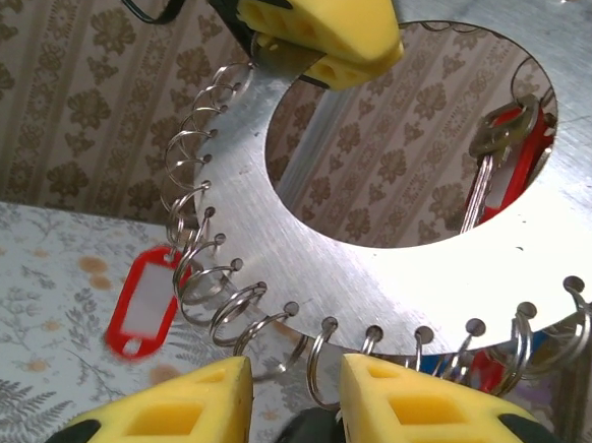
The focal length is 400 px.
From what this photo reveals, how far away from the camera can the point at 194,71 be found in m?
0.724

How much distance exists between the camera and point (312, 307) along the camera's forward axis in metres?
0.103

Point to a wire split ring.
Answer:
[231,309]

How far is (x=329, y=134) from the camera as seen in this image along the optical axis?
0.924 metres

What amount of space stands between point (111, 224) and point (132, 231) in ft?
0.121

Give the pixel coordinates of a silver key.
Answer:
[493,146]

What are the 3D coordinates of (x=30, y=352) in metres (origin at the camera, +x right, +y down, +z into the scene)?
(-0.275, 0.135, 0.403)

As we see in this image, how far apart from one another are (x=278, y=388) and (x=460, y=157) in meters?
0.477

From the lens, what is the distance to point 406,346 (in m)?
0.091

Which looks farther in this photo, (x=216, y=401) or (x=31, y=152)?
(x=31, y=152)

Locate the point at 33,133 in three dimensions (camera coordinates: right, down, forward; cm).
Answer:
(-43.1, -14.4, 64.0)

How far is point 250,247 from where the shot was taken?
117mm

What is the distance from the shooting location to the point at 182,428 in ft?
0.235

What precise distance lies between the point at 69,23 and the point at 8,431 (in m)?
0.549

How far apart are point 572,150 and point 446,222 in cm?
61.6

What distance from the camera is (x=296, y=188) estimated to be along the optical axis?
96.5 cm

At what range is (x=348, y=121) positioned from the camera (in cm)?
88.9

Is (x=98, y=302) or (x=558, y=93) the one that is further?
(x=98, y=302)

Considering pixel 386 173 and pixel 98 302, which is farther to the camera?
pixel 386 173
